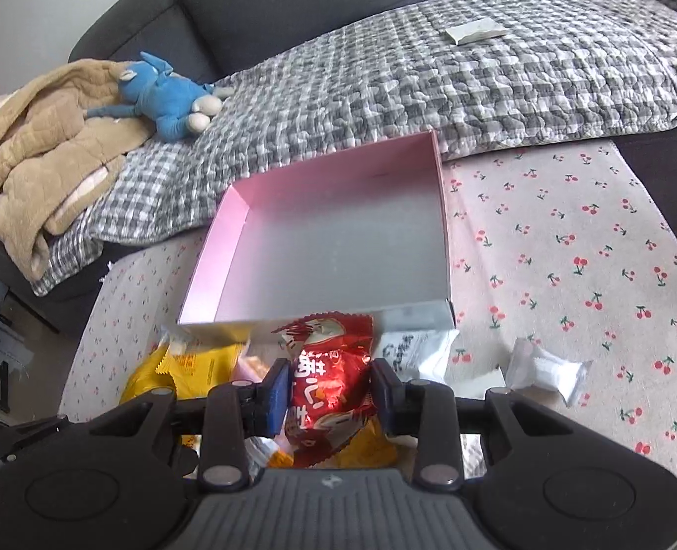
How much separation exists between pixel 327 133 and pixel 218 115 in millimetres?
346

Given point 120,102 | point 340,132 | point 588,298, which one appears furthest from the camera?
point 120,102

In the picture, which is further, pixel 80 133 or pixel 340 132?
pixel 80 133

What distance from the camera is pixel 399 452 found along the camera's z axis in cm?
20.0

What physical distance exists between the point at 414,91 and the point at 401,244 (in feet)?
0.616

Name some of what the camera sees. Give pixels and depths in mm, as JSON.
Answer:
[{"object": "crumpled tan fleece blanket", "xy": [31, 169], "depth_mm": 624}, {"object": "blue plush toy", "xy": [160, 94], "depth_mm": 661}, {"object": "glossy red packet", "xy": [327, 382], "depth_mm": 122}, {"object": "pale cloth", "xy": [580, 253], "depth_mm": 256}]

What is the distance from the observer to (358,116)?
1.320 feet

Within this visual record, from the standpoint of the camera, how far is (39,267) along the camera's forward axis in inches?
26.21

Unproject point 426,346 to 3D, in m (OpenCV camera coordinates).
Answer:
(0.059, 0.048, 0.239)

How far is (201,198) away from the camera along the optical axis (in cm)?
48.6

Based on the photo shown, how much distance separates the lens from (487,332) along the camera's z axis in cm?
25.5

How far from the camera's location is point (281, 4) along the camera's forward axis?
66.1cm

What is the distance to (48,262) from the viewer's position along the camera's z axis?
676mm

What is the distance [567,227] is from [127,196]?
2.171ft

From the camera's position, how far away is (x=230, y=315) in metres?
0.368

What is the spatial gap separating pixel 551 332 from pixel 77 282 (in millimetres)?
893

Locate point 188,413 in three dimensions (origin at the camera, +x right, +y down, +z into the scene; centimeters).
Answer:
(-4.0, 3.7, 8.7)

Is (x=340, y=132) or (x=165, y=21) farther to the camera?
(x=165, y=21)
